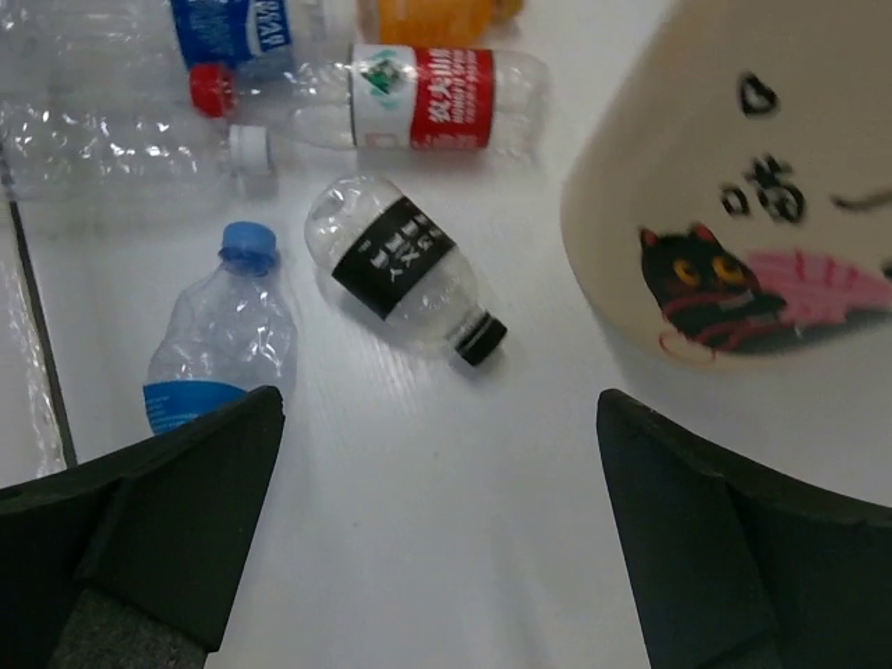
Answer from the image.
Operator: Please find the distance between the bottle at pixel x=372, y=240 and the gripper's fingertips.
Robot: The separation between the fingertips and the bottle at pixel x=372, y=240 measures 17.6 cm.
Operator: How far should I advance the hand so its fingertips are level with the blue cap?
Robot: Along where the gripper points, the separation between its tips and the blue cap is 17.0 cm.
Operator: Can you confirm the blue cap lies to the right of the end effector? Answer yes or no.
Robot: no
